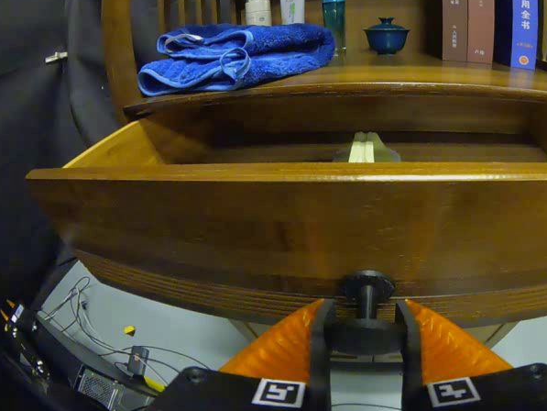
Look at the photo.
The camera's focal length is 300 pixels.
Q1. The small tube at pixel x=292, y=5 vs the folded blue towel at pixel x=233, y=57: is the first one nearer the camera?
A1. No.

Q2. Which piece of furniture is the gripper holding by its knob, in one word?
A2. Drawer

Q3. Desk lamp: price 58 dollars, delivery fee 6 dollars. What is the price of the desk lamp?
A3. 58 dollars

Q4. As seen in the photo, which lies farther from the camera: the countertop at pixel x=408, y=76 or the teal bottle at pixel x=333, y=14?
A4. The teal bottle.

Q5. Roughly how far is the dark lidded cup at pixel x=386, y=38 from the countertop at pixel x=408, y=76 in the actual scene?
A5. 20.5cm.

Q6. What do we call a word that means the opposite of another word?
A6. An antonym

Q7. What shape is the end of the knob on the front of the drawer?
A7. The end of the knob is round.

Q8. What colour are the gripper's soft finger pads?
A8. Orange

